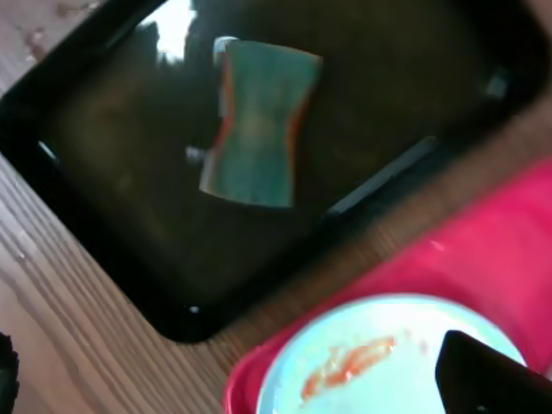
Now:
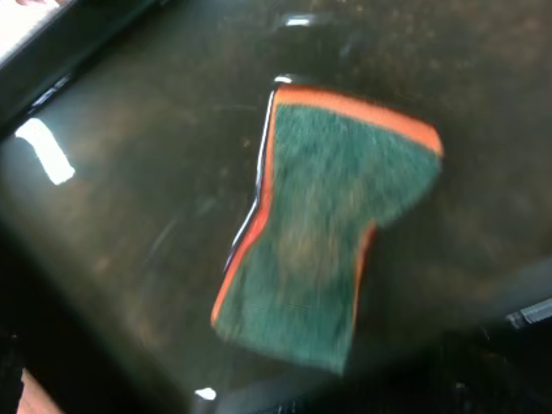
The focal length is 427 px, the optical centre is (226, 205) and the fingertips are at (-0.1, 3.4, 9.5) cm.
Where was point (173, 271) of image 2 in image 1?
[174, 179]
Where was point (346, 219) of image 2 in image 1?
[275, 106]
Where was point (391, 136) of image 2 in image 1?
[293, 54]
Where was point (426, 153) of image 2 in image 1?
[313, 63]
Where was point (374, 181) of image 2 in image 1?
[288, 81]
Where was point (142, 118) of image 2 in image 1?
[147, 78]
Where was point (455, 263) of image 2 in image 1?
[347, 142]
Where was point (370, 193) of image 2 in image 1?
[286, 89]
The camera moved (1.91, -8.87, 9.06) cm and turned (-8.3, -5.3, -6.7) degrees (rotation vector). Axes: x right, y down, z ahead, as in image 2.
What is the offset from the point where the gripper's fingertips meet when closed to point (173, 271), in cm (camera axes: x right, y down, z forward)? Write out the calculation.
Match in image 1: (174, 179)
Lens distortion: small
With the camera's turn undone = (174, 179) rotated by (8.3, 5.3, 6.7) degrees = (220, 113)
Parallax in y = 113 - 271 = -158 px
Pixels from centre = 113 - 205 = -92 px
Depth = (focal length * move down - pixels from centre * move ahead) / parallax = (427 * (-8.87) - (-92) * 9.06) / (-158) = (-3787.49 - (-833.52)) / (-158) = -2953.97 / (-158) = 18.7 cm
Right of the camera = (x - centre x) * depth / focal length = (173 - 226) * 18.7 / 427 = -2.3 cm
Down from the camera = (y - centre y) * depth / focal length = (271 - 205) * 18.7 / 427 = 2.9 cm
From the fingertips = (right, down, depth) - fingertips = (-2.3, 2.9, 18.7) - (-0.1, 3.4, 9.5) = (-2.2, -0.5, 9.2) cm
Would closing now pinch that exact spot? no
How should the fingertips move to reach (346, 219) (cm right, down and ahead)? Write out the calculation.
Match in image 1: (275, 106)
Lens distortion: small
With the camera's turn undone = (275, 106) rotated by (8.3, 5.3, 6.7) degrees = (334, 45)
Parallax in y = 45 - 219 = -174 px
Pixels from centre = 45 - 205 = -160 px
Depth = (focal length * move down - pixels from centre * move ahead) / parallax = (427 * (-8.87) - (-160) * 9.06) / (-174) = (-3787.49 - (-1449.6)) / (-174) = -2337.89 / (-174) = 13.4 cm
Right of the camera = (x - centre x) * depth / focal length = (346 - 226) * 13.4 / 427 = 3.8 cm
Down from the camera = (y - centre y) * depth / focal length = (219 - 205) * 13.4 / 427 = 0.4 cm
From the fingertips = (right, down, depth) - fingertips = (3.8, 0.4, 13.4) - (-0.1, 3.4, 9.5) = (3.9, -3.0, 3.9) cm
Would closing now pinch that exact spot? no
